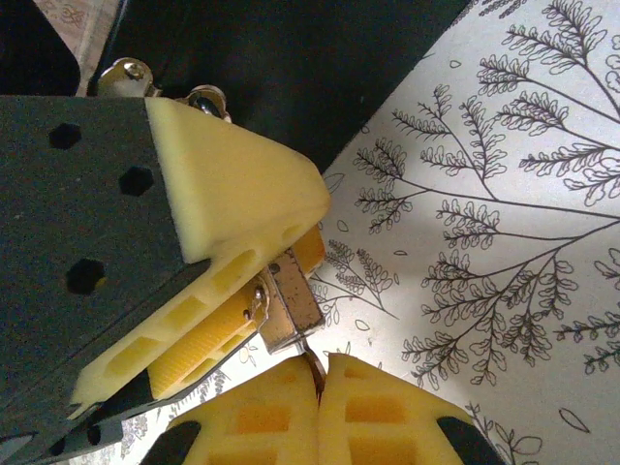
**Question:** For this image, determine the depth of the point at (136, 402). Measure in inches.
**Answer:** Roughly 3.8 inches.

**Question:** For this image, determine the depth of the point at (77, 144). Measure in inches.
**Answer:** Roughly 2.6 inches.

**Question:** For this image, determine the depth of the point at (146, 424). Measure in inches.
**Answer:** Roughly 10.0 inches.

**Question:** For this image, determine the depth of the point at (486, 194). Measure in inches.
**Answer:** Roughly 3.9 inches.

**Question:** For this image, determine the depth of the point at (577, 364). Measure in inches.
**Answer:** Roughly 3.1 inches.

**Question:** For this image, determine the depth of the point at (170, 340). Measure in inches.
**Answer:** Roughly 3.0 inches.

